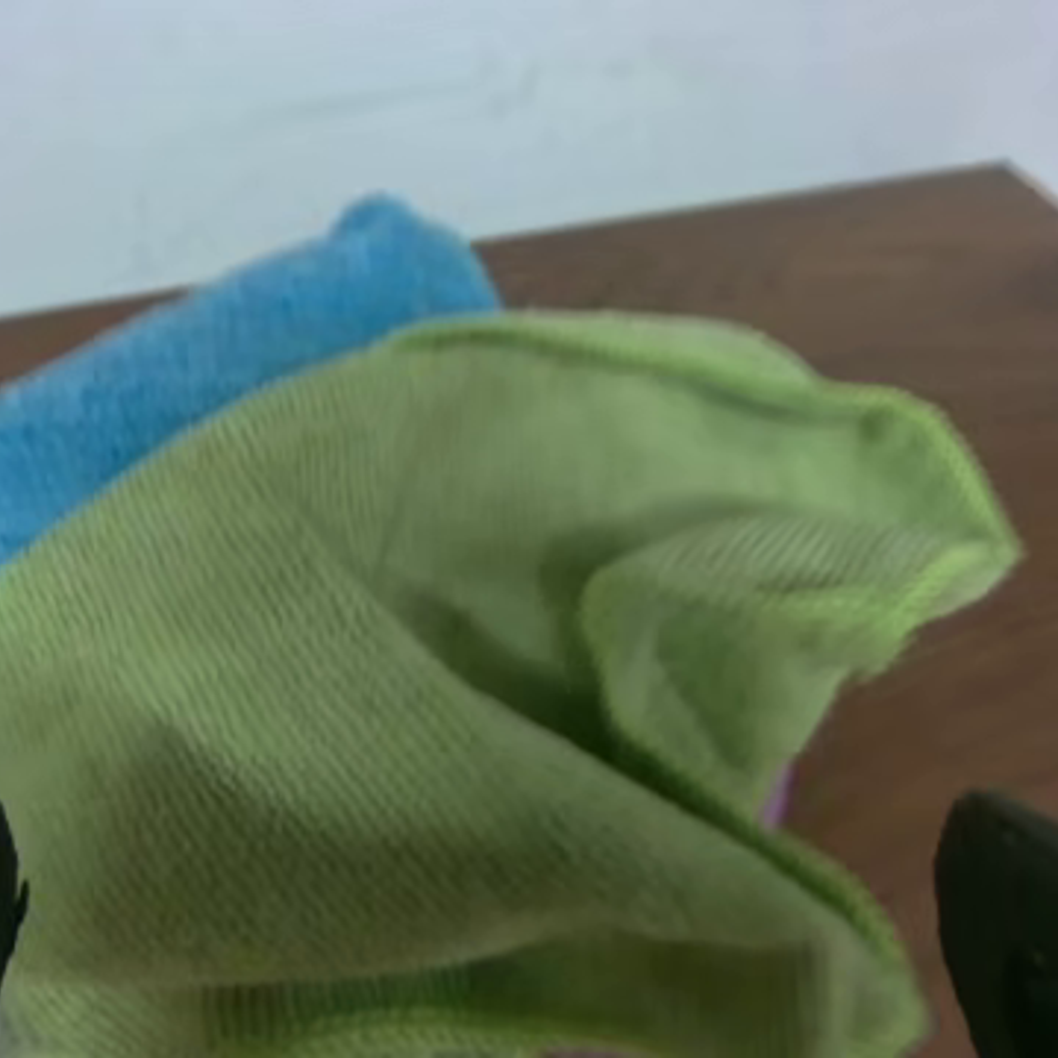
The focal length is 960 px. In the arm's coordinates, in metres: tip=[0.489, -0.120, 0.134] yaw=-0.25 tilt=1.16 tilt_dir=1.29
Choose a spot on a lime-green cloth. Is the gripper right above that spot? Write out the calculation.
Lime-green cloth: at (480, 883)
Spot straight below the gripper: (436, 1018)
Gap right in the image ≈ 0.005 m
Gap up in the image ≈ 0.013 m
Image right, in the arm's axes = (cos(yaw), sin(yaw)) = (cos(-0.25), sin(-0.25)) = (0.969, -0.247)
Image up, in the arm's axes = (-sin(yaw), cos(yaw)) = (0.247, 0.969)
Move = gap right × image right + gap up × image up = 0.005 × (0.969, -0.247) + 0.013 × (0.247, 0.969) = (0.008, 0.011) m
New position = tip + move = (0.489, -0.120) + (0.008, 0.011) = (0.497, -0.109) m
Length of the move = √(0.008² + 0.011²) = 0.014 m
Lined up (within 0.02 m)? 0.014 < 0.02, so yes
